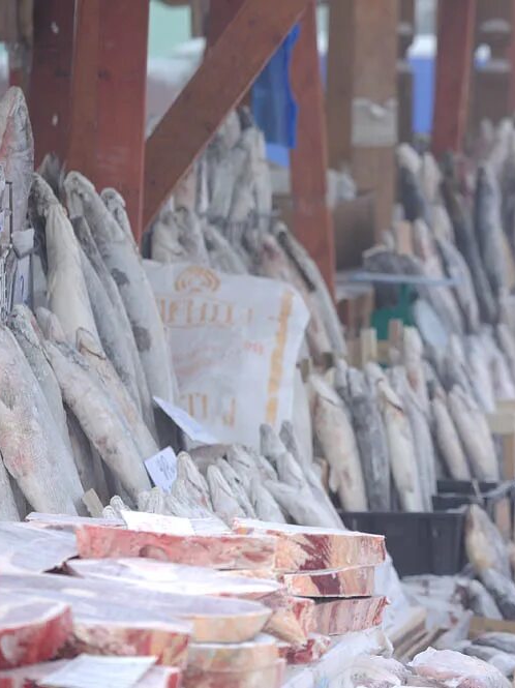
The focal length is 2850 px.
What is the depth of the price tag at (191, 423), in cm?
760.2
